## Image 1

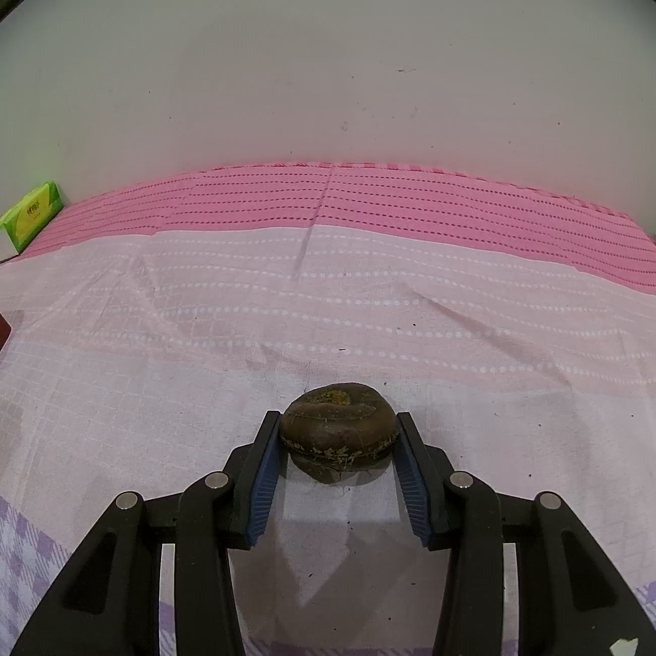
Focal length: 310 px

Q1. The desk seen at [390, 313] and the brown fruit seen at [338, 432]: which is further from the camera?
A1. the desk

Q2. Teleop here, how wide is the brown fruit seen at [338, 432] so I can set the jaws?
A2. Around 1.6 inches, I'd say.

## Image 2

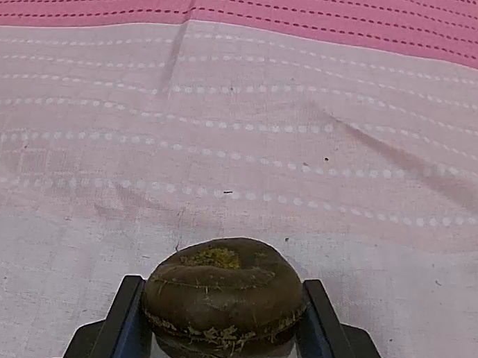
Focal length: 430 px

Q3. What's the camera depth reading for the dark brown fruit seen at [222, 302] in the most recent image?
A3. I'd estimate 3.8 inches.

